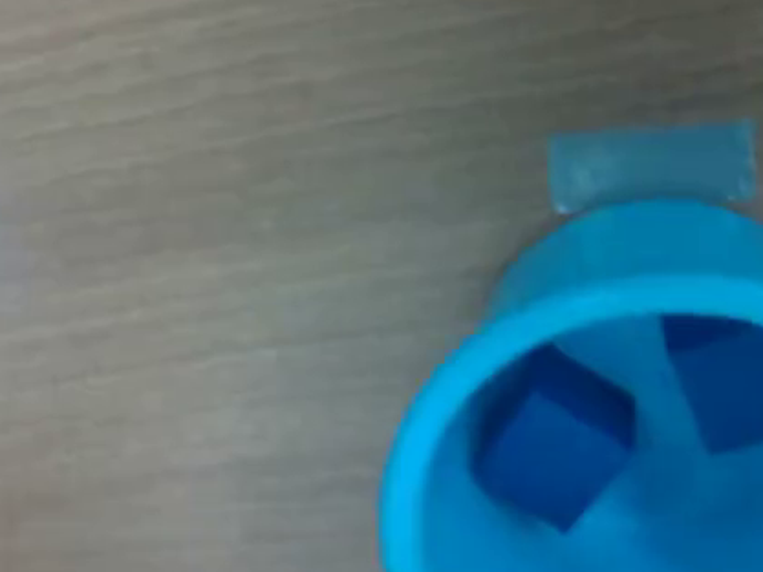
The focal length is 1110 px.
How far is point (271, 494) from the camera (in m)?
0.284
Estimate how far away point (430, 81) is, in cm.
24.2
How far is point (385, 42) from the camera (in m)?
0.241
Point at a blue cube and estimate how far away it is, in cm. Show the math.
Location: (555, 443)
Endpoints: (514, 505), (596, 375)
Apparent span = sqrt((596 - 514)**2 + (505 - 375)**2) = 154 px
Physical span ~ 3.3 cm
Distance from the camera = focal length * physical span / apparent span = 1110 * 3.3 / 154 = 23.8 cm
